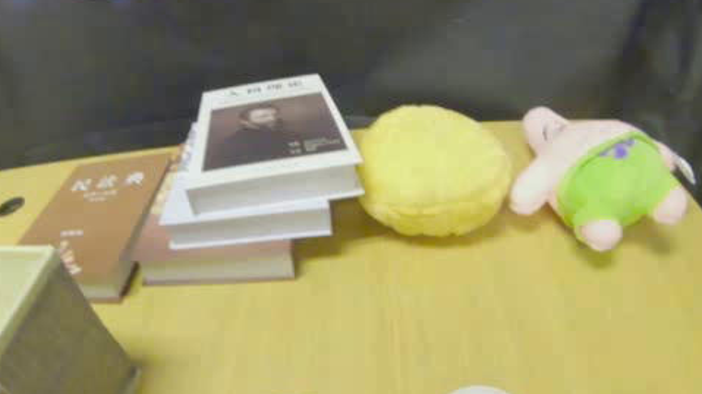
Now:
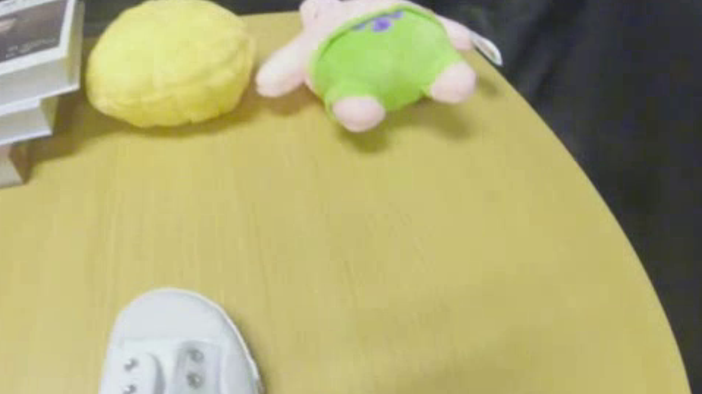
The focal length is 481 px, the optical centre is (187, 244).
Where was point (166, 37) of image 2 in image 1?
[447, 153]
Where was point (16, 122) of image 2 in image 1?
[300, 219]
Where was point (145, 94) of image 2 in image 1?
[427, 206]
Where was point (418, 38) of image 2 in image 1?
[648, 166]
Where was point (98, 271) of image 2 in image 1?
[386, 373]
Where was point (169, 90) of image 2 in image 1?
[449, 204]
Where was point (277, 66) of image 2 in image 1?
[528, 185]
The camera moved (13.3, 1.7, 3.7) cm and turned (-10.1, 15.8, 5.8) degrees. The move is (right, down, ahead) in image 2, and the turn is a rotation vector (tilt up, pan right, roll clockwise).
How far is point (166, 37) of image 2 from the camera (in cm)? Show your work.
In image 1: (447, 153)
Lens distortion: too large to triangulate
Estimated depth ≈ 39.5 cm
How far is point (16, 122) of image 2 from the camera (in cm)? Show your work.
In image 1: (300, 219)
Lens distortion: too large to triangulate
Estimated depth ≈ 41.2 cm
